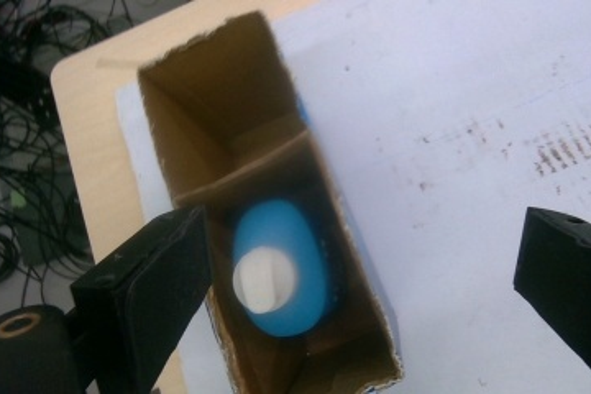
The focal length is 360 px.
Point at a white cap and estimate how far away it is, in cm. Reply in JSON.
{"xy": [265, 276], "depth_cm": 17.3}
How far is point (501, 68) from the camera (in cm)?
37.7
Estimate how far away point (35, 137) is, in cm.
117.3
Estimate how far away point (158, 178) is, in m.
0.42
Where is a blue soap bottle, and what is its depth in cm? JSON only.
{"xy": [284, 288], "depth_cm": 17.7}
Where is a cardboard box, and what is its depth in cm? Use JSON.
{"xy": [235, 146], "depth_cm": 39.6}
